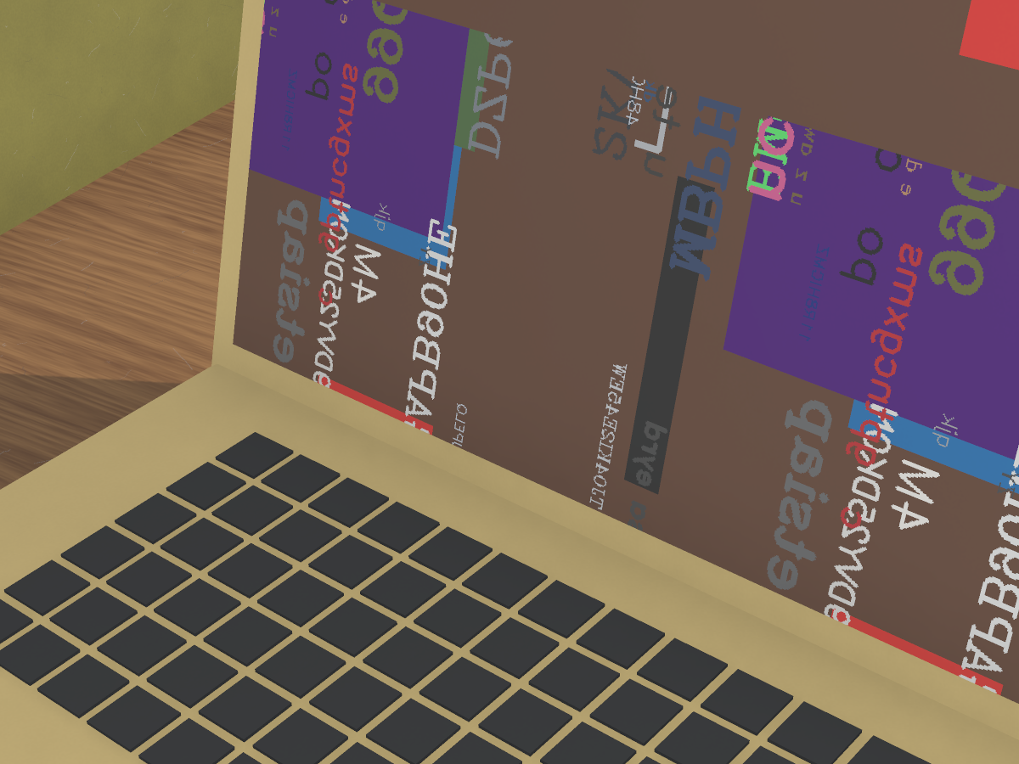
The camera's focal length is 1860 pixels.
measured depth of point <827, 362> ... 45 centimeters.
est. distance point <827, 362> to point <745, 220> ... 4 centimeters.
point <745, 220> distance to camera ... 45 centimeters.
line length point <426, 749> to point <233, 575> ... 9 centimeters.
